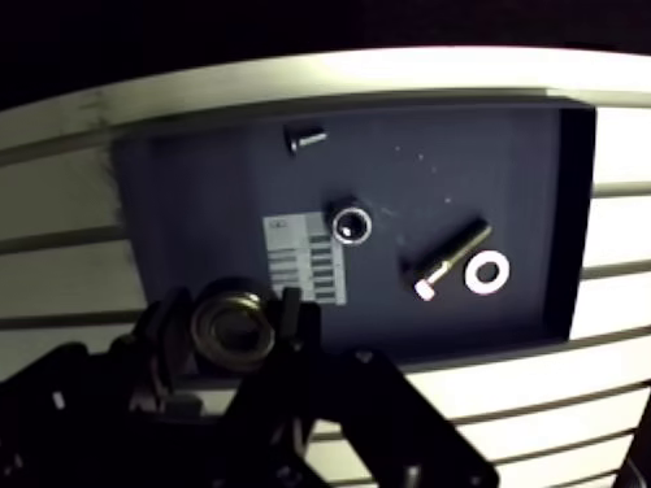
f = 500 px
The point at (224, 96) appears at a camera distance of 21.4 centimetres.
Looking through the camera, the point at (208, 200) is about 22.7 centimetres away.
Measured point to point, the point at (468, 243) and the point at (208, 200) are 12.4 centimetres apart.
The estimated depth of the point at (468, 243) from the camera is 23.1 centimetres.
